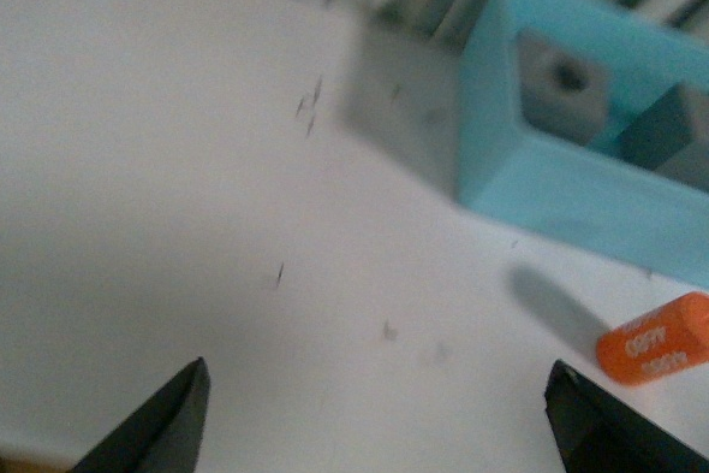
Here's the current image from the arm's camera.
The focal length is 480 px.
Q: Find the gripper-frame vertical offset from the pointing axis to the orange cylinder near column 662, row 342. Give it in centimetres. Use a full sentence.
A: The gripper's vertical error to the orange cylinder near column 662, row 342, expressed in its own frame, is 14.3 cm down.
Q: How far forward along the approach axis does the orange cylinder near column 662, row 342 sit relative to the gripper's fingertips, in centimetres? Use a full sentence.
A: Projected onto the approach axis, the distance from the fingertips to the orange cylinder near column 662, row 342 comes to 18.2 cm.
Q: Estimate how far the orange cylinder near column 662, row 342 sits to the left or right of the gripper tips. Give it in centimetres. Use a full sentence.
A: Centering the tool tip on the orange cylinder near column 662, row 342 calls for a sideways translation of 22.8 cm to the right.
